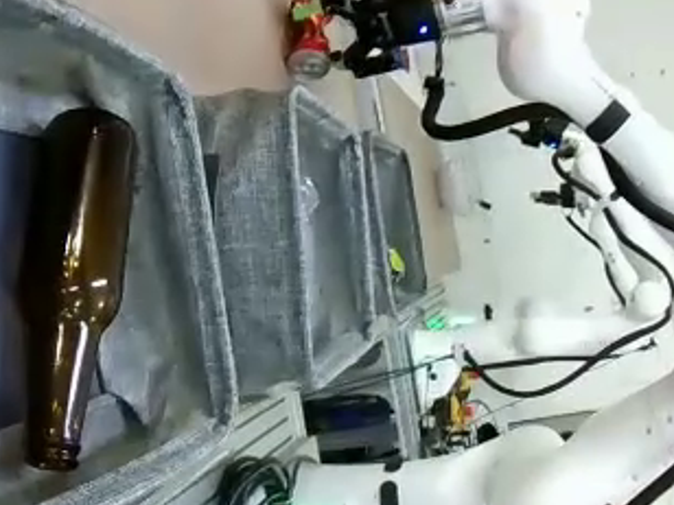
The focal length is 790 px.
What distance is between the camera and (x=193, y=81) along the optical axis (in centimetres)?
68.0

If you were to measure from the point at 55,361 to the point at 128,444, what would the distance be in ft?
0.279

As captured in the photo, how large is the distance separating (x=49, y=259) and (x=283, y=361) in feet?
0.698

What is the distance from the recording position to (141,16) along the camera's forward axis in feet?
1.959

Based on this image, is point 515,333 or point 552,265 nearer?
point 515,333

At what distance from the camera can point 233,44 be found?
0.791 m

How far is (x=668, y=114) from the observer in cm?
331.7

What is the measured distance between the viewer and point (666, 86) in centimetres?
330.8

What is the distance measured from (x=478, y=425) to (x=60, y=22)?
2231 millimetres

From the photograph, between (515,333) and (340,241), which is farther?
(515,333)

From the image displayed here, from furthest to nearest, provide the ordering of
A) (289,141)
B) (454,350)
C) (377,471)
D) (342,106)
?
(454,350) → (342,106) → (377,471) → (289,141)

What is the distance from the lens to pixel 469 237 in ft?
11.549

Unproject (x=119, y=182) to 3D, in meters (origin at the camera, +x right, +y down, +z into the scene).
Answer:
(-0.117, -0.039, 0.417)

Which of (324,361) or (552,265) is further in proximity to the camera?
(552,265)

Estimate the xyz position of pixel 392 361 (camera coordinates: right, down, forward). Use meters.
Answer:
(0.149, 0.285, 2.073)

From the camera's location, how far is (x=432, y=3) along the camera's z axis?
0.911 metres

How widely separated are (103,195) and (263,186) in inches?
6.12

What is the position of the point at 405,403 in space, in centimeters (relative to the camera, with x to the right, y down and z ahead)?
(18.3, 38.8, 203.0)

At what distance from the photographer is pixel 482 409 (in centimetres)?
259.5

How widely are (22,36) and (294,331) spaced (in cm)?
28.3

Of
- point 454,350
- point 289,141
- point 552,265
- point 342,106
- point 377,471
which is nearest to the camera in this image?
point 289,141

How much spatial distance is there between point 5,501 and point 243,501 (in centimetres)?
60.9

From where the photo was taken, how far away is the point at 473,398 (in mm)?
2411
